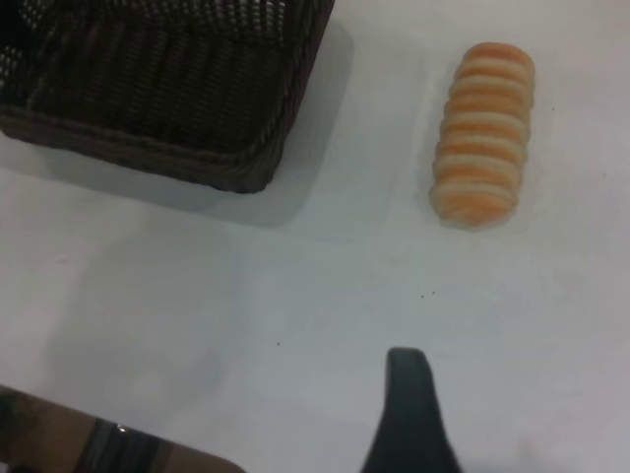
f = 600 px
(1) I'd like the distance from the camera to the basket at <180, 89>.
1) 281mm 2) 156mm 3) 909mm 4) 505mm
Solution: 4
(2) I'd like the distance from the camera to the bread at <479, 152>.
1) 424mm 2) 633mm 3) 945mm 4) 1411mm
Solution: 1
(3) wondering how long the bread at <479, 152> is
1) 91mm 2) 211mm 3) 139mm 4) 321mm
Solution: 3
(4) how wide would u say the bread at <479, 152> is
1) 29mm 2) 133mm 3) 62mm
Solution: 3
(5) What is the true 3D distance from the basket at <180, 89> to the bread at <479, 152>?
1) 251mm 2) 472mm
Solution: 1
